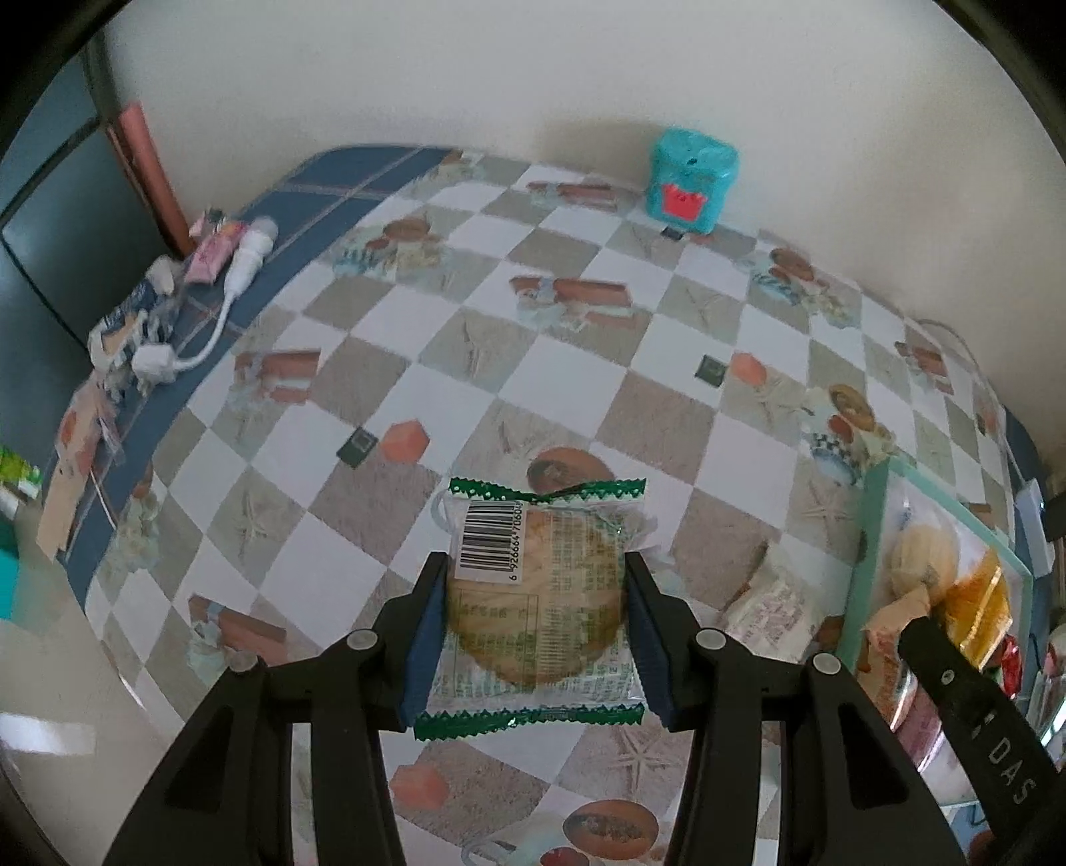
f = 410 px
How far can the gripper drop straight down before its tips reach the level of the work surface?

Roughly 81 mm.

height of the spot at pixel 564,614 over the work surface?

Roughly 110 mm.

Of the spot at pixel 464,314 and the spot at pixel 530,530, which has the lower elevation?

The spot at pixel 464,314.

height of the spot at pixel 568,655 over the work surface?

Roughly 110 mm.

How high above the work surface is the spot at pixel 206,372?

Roughly 0 mm.

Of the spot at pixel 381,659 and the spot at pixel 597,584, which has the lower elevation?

The spot at pixel 597,584.

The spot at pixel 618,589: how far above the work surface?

Roughly 108 mm.

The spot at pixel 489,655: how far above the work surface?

Roughly 110 mm.

